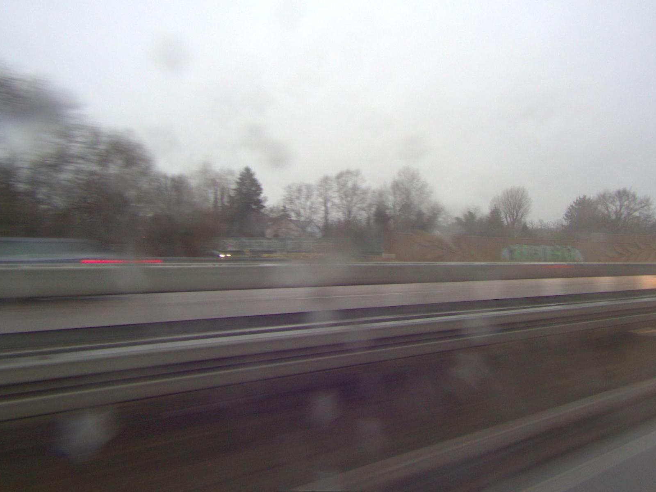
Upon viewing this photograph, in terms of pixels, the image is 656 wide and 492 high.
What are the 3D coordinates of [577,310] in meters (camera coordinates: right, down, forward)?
(3.22, 0.80, 5.25)

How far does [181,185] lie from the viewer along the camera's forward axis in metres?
35.9

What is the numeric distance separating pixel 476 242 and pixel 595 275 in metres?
41.9

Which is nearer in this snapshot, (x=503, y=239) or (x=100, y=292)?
(x=100, y=292)

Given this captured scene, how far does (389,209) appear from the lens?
78005mm

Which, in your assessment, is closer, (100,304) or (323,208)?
(100,304)

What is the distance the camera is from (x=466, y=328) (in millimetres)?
4163

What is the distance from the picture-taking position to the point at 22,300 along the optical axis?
2.39 meters

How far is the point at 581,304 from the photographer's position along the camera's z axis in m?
5.22

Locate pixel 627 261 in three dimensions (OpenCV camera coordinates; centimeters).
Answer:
(460, 23, 628)

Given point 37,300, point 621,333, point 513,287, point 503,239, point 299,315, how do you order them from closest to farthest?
point 37,300 → point 299,315 → point 513,287 → point 621,333 → point 503,239

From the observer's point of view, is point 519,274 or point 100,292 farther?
point 519,274

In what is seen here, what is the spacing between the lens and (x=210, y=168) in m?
39.3

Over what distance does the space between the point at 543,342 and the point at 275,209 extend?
69.5 m

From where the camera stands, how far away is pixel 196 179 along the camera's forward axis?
38249 mm

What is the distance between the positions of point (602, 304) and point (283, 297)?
4.58m

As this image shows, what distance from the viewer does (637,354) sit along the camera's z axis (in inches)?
221

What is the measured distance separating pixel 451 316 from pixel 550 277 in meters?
2.09

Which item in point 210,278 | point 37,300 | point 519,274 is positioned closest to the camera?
point 37,300

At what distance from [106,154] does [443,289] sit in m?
27.7

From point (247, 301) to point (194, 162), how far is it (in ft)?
126

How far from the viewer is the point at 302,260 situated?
3586 millimetres

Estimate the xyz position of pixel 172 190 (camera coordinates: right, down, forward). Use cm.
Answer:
(-1393, -484, 3601)
